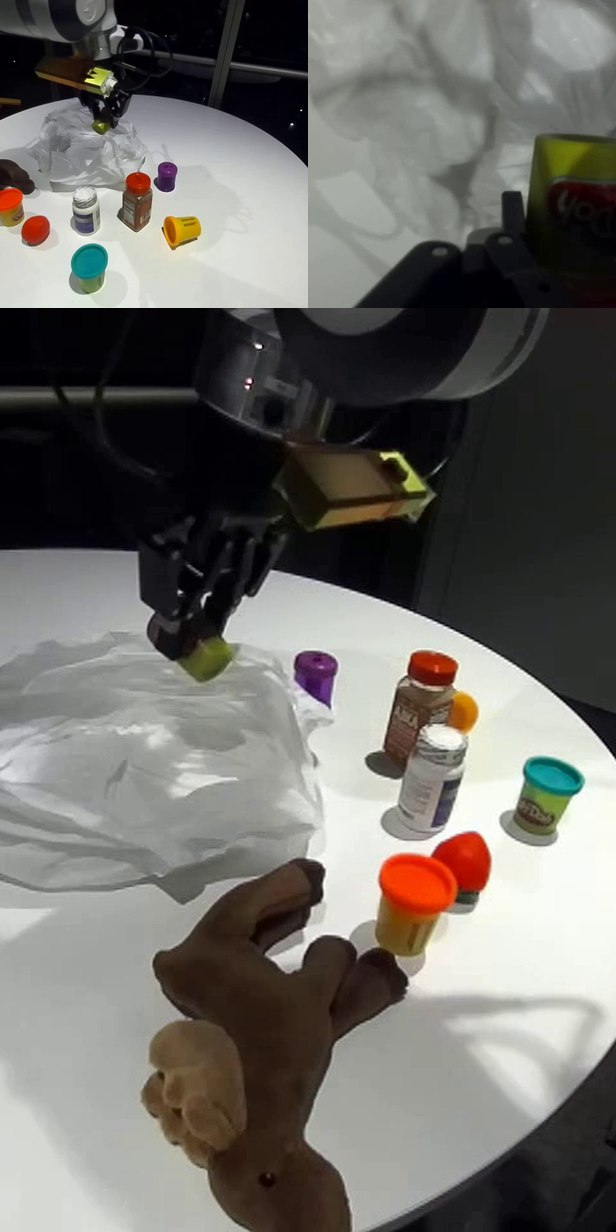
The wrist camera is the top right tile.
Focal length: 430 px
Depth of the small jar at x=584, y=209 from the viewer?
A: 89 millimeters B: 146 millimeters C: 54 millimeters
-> B
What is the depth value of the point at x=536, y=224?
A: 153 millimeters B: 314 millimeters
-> A
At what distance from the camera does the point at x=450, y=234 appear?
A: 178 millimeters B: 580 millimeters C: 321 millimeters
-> C
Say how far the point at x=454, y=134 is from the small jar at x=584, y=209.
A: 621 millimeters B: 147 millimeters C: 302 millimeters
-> B
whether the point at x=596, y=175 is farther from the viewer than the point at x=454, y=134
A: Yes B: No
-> B
